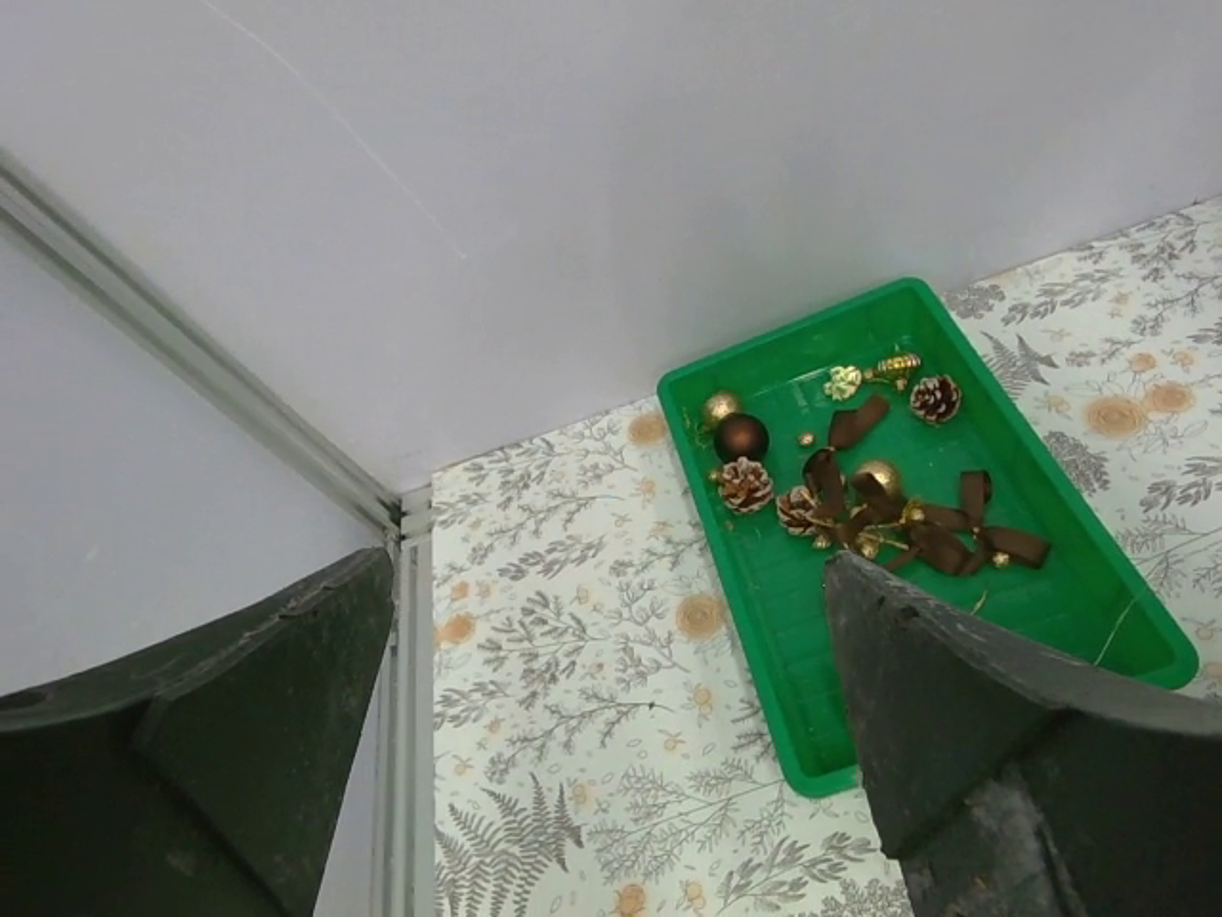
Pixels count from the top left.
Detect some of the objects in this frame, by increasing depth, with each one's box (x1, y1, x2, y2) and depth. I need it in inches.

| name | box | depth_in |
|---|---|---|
| green plastic tray | [659, 279, 1197, 797] | 19.6 |
| brown ribbon bow | [960, 470, 1050, 575] | 22.1 |
| small gold ornament | [853, 458, 903, 499] | 22.6 |
| pine cone | [777, 485, 821, 537] | 23.0 |
| brown ribbon bow | [802, 395, 890, 518] | 23.2 |
| pine cone | [911, 374, 962, 424] | 23.6 |
| pine cone | [718, 457, 773, 514] | 24.0 |
| brown ball ornament | [714, 413, 769, 462] | 24.9 |
| small gold ornament | [703, 390, 743, 430] | 26.2 |

